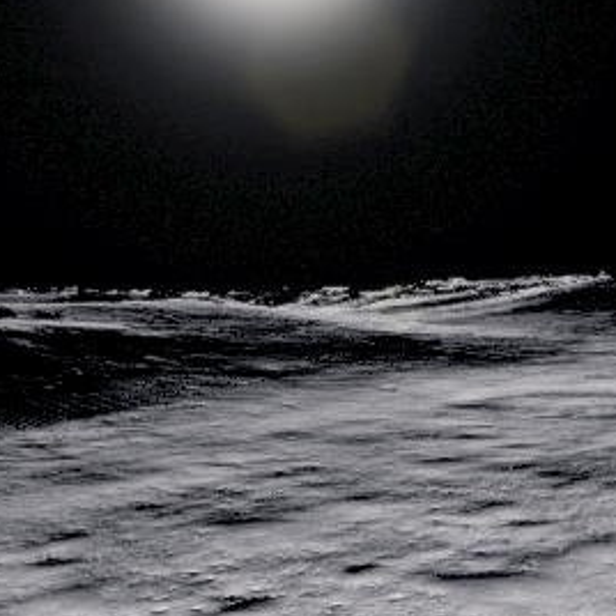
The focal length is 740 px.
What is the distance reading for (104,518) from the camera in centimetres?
1105

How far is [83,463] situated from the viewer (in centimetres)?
1487

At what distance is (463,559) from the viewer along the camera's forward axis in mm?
7552

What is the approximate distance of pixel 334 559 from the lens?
8.11 metres

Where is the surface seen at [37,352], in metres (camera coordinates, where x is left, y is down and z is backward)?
(8.54, 1.72, -25.80)

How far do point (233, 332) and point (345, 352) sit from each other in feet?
19.9

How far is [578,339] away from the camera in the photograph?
98.9 ft

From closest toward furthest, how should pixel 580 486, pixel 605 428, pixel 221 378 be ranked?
pixel 580 486, pixel 605 428, pixel 221 378

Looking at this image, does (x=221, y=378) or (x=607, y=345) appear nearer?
(x=221, y=378)

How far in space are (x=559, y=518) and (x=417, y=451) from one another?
5.02 meters

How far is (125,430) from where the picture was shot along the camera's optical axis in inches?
696

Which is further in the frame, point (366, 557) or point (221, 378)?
point (221, 378)

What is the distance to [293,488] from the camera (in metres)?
11.7

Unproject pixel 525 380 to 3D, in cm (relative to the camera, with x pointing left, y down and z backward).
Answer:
(-646, 220, -2091)

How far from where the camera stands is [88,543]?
389 inches

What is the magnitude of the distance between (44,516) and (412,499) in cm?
554

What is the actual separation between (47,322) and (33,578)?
23045 mm

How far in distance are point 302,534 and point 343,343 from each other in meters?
19.3

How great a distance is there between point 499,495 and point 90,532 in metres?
5.73

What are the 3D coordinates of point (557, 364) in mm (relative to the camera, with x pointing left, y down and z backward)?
(-8432, 1953, -23702)

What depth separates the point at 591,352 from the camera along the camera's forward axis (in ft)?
85.4

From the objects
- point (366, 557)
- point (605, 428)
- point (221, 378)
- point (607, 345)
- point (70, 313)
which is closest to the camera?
point (366, 557)
